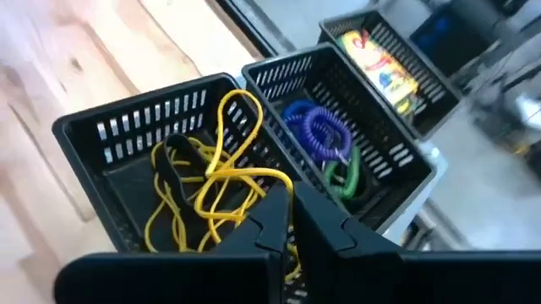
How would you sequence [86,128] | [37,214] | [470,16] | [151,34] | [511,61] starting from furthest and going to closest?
[511,61]
[470,16]
[151,34]
[37,214]
[86,128]

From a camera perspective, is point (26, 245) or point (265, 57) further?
point (265, 57)

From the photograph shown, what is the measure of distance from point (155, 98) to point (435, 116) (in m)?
0.30

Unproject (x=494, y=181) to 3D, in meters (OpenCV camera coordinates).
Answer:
(1.831, 0.243, 2.224)

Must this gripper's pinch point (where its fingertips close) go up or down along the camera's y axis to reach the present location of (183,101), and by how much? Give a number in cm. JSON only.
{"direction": "up", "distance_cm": 5.4}

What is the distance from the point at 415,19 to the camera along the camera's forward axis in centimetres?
264.3

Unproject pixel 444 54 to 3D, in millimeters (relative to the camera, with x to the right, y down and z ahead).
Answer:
(1546, -866, 2418)

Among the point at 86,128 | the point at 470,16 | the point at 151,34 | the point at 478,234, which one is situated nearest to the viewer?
the point at 86,128

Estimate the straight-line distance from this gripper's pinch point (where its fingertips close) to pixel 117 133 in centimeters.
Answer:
12.9

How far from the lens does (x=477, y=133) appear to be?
8.045ft

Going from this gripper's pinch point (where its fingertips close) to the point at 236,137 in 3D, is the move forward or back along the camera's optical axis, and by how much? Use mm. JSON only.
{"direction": "forward", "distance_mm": 109}

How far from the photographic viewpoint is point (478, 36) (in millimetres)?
2237

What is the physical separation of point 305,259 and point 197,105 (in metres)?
0.15

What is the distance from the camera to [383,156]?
26.6 centimetres

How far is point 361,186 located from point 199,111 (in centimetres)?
16.5

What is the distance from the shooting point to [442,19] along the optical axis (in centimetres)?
235.6

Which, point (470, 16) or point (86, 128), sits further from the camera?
point (470, 16)

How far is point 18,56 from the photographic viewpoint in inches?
13.61

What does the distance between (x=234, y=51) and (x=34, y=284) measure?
416mm

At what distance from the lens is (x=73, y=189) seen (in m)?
0.31

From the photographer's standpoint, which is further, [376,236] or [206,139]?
[206,139]

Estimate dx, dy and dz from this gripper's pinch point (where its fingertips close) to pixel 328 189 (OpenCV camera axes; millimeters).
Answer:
(31, 8, 87)

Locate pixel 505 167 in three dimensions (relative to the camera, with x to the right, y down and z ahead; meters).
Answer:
(2.072, 0.135, 2.391)

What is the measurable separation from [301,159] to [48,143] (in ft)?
1.00

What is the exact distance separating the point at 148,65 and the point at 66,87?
111 mm

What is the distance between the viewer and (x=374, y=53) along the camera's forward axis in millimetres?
322

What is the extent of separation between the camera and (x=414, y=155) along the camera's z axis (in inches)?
9.65
